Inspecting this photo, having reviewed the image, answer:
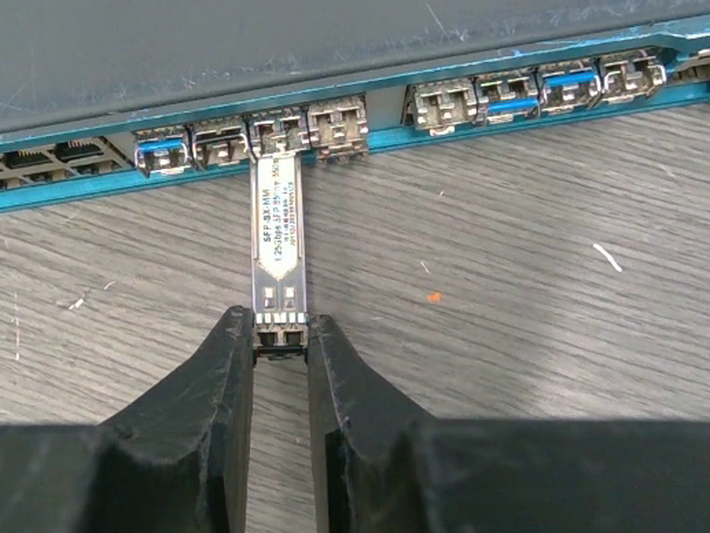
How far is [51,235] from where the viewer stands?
169mm

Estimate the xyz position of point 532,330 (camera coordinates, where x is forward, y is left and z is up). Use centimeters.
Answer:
(16.6, -4.7, -1.7)

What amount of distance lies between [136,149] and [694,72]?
5.84 inches

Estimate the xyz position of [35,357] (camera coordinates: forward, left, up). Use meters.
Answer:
(0.164, 0.093, -0.027)

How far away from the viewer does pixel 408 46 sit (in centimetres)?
13.2

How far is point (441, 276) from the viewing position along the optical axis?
0.550 ft

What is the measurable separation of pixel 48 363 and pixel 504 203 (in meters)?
0.138

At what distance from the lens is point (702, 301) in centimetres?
16.7

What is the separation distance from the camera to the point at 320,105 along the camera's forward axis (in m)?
0.141

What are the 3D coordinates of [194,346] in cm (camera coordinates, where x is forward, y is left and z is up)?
(16.4, 4.5, -2.3)

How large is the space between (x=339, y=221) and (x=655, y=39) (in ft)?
0.283

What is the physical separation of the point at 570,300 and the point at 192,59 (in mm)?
116

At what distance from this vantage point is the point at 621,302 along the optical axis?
0.167m

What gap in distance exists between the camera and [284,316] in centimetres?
14.1

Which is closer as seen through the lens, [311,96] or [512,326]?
[311,96]

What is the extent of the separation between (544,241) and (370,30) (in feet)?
0.249

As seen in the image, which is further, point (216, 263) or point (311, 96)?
point (216, 263)

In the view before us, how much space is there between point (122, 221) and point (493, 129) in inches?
4.34

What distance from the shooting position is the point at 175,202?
0.171 metres

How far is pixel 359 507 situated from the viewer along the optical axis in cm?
5.2
